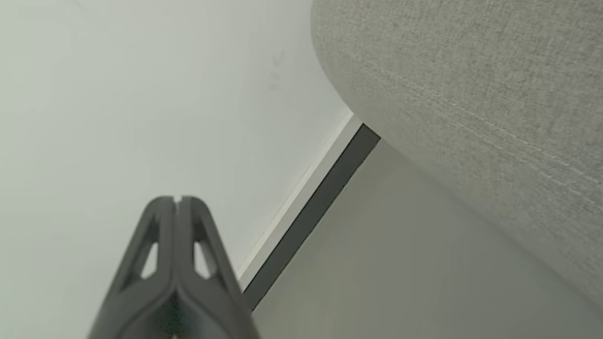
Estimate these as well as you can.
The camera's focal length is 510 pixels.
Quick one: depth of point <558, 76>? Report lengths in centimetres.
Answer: About 21.8cm.
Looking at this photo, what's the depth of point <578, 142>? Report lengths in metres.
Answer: About 0.212m.
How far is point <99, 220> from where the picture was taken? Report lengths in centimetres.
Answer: About 69.7cm.
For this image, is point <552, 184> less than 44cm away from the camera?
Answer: Yes.
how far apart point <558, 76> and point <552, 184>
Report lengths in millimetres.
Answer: About 43mm.
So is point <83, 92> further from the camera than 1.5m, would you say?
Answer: No.
